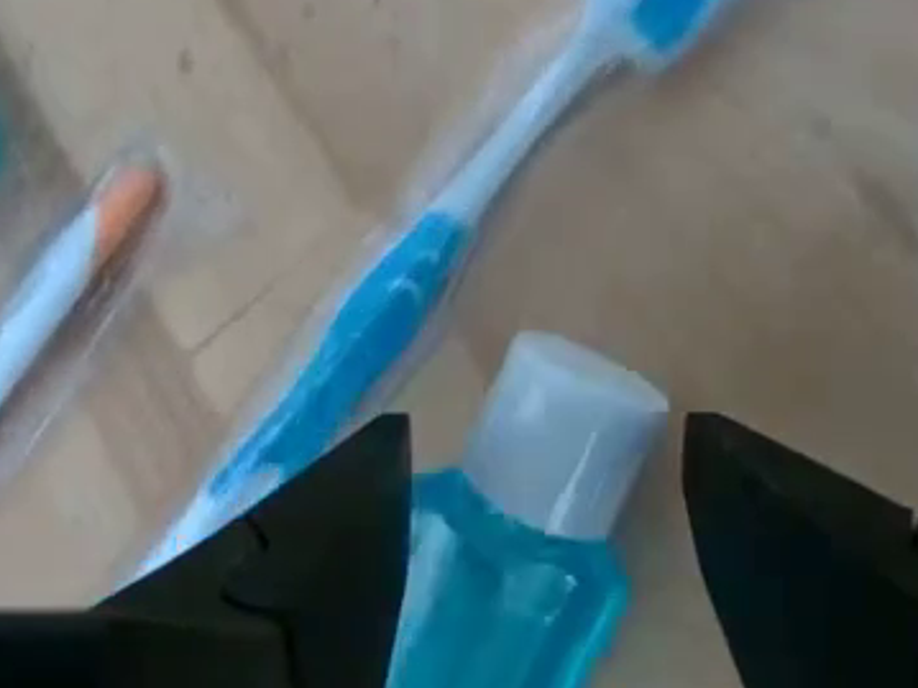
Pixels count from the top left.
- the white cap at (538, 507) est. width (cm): 2.3
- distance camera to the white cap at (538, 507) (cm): 11.1
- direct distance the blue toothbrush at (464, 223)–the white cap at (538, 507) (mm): 43
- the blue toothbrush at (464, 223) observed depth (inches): 4.9
